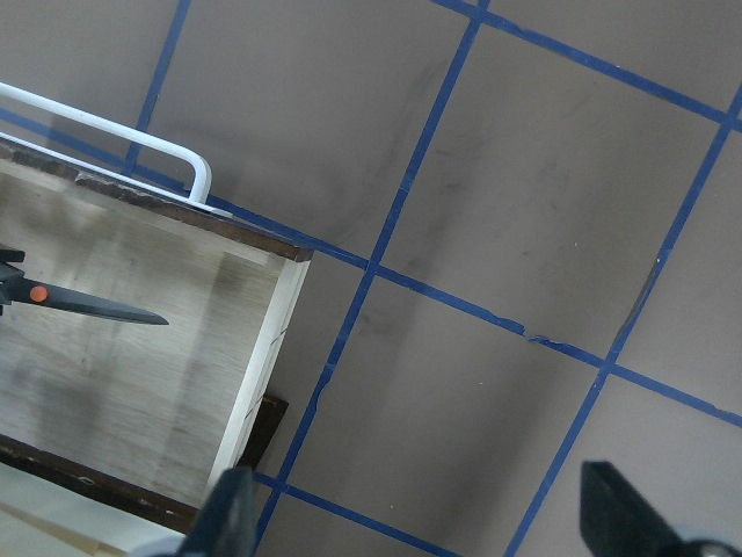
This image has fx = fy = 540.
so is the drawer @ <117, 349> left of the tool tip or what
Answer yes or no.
yes

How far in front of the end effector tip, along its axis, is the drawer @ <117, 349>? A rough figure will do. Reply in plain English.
Counting only the direction the gripper points, the drawer @ <117, 349> is ahead of the jaw tips by 9 in.

